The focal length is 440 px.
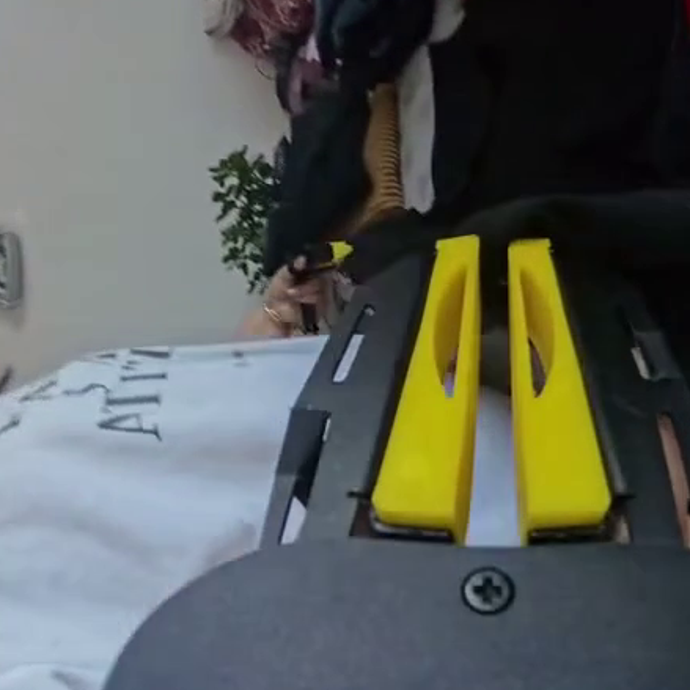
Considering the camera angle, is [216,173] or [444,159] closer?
[444,159]

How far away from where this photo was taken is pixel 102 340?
1896 millimetres

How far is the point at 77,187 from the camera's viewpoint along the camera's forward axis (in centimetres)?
174.7

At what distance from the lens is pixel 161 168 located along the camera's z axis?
1776 millimetres

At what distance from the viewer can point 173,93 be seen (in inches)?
67.19

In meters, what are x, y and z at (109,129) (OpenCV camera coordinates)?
(-1.096, -0.863, 1.710)

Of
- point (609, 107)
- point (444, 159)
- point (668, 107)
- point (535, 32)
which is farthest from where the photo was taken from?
point (444, 159)

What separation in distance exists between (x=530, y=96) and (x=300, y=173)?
2.083 feet

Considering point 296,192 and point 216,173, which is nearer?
point 296,192

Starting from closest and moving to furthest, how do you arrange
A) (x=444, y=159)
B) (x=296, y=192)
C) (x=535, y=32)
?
(x=535, y=32), (x=444, y=159), (x=296, y=192)

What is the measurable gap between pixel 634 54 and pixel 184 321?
1924 mm

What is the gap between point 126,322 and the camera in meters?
1.896

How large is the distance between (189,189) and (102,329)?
0.721m

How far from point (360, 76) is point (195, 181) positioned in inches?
40.21

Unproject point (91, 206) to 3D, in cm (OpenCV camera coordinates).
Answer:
(-114.2, -53.3, 177.3)

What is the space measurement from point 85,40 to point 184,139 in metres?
0.735

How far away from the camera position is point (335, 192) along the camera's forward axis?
0.934 metres

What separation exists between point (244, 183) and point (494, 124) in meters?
1.092

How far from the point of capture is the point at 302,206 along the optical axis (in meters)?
0.968

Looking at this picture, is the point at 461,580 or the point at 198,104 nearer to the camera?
the point at 461,580

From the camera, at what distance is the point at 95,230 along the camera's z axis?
1.796 metres

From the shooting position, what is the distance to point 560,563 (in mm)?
49

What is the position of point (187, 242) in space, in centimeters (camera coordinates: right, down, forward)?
(-69.0, -40.7, 185.7)
